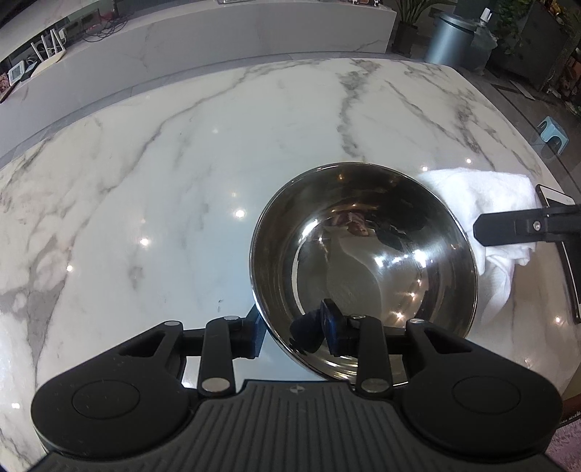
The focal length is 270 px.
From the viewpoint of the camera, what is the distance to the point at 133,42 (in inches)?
30.14

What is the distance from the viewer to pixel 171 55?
0.916m

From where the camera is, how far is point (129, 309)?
0.173 m

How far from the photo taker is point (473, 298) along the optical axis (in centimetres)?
12.7

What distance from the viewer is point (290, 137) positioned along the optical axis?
0.872 feet

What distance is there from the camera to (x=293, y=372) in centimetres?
16.6

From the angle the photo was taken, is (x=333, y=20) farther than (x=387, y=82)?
Yes

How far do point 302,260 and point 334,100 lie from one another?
9.63 inches

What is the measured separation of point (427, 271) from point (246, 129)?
223 mm

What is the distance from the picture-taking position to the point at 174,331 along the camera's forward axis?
84 millimetres

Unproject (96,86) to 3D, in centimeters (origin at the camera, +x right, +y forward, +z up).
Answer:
(-93.0, 84.4, 72.1)

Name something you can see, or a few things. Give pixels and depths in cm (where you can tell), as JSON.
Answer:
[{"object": "shiny steel bowl", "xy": [363, 251], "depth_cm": 16.8}, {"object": "long white marble counter", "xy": [218, 40], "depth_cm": 94.8}, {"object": "white marble table", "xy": [163, 182], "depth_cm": 22.8}, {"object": "small blue stool", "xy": [550, 127]}, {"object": "white cloth", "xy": [483, 203], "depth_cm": 12.9}, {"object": "grey bin", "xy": [450, 36], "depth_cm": 105.9}]

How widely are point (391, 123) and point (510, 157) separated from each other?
0.218 meters

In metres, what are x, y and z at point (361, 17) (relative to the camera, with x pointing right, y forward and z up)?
(0.341, 1.024, 1.173)

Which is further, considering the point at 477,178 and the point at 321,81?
the point at 321,81

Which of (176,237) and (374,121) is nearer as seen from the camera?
(176,237)

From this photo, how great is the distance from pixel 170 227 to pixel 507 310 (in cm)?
31.7

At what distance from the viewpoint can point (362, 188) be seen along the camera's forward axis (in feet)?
0.509
